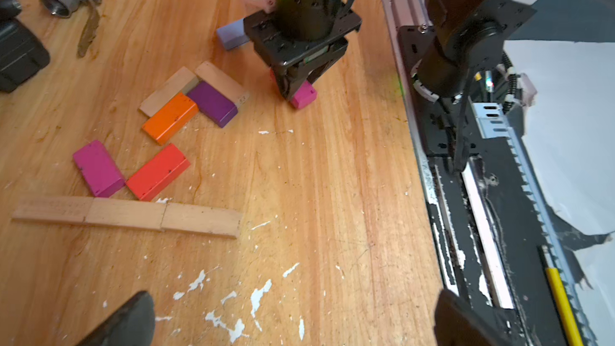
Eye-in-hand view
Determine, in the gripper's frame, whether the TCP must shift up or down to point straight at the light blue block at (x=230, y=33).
up

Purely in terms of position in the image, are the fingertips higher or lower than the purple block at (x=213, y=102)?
lower

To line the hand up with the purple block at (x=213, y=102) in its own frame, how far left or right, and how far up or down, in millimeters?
100 mm to the left; 26 mm down

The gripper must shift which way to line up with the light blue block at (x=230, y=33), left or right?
left

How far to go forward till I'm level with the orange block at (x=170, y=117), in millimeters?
251 mm

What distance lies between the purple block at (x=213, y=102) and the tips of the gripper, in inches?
11.3 in

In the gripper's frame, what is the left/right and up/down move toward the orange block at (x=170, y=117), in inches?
5.8 in to the left; 1.5 in down

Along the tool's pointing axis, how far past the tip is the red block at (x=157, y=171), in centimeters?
19.7 cm

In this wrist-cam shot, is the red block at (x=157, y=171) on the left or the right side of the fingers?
left

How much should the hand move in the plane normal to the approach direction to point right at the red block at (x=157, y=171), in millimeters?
148 mm to the left; 74 mm down

